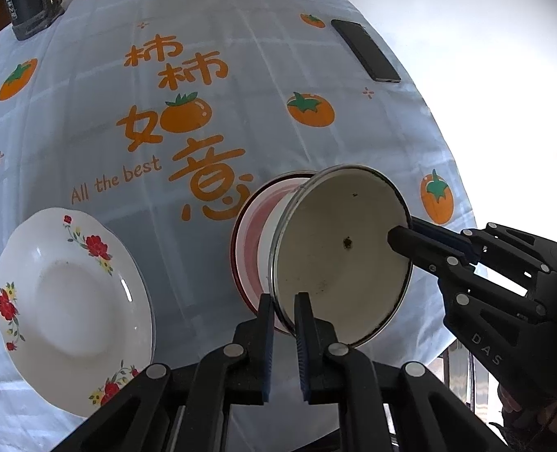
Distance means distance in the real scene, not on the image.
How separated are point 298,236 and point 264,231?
23mm

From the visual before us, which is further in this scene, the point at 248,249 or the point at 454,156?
the point at 454,156

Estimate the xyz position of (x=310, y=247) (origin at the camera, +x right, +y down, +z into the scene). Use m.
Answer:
(0.021, 0.014, 0.164)

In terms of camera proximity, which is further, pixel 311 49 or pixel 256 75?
pixel 311 49

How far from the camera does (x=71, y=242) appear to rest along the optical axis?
15.8 centimetres

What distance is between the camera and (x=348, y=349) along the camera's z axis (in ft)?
0.251

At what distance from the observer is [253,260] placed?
164mm

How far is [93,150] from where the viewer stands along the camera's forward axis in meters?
0.202

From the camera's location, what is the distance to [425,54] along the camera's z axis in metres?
1.078

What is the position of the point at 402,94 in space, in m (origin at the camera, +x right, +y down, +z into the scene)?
(0.212, -0.230, 0.353)

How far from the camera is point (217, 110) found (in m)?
0.248

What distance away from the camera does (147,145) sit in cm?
22.0

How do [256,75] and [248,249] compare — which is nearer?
[248,249]

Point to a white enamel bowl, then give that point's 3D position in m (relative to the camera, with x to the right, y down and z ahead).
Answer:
(340,257), at (0.043, 0.022, 0.170)

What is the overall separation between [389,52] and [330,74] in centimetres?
21.5

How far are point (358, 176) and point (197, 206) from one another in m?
0.147

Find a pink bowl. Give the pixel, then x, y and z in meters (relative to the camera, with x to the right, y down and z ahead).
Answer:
(256, 236), at (-0.014, 0.007, 0.168)

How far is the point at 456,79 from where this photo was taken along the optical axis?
38.00 inches

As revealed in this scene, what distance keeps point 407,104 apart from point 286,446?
1.703 ft
